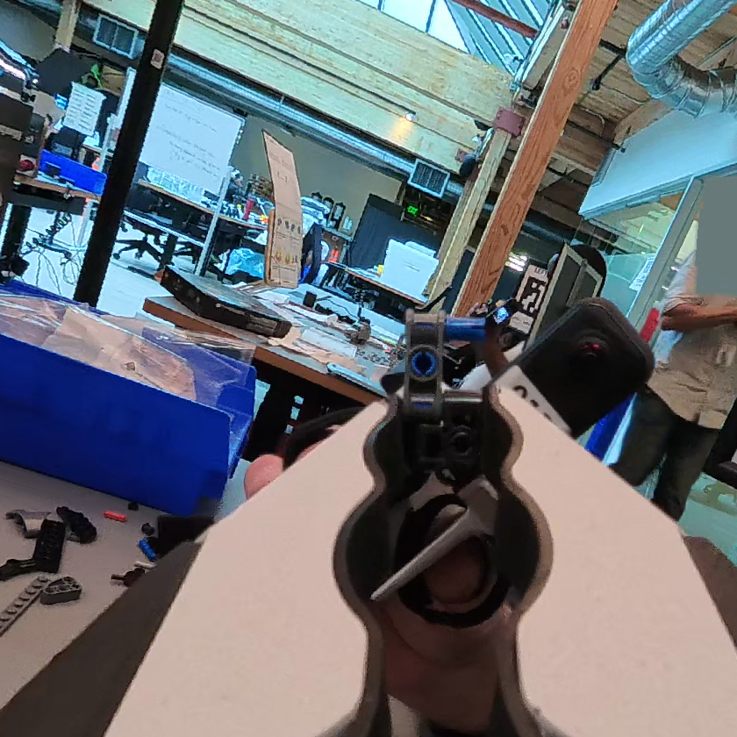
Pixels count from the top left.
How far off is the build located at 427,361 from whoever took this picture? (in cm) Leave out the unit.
14.5
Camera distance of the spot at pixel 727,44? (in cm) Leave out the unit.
466.3
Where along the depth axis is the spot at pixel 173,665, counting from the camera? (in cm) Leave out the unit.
7.5
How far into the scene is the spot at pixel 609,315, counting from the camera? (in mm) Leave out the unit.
294
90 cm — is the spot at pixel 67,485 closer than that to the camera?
yes
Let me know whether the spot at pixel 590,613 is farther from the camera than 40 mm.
yes
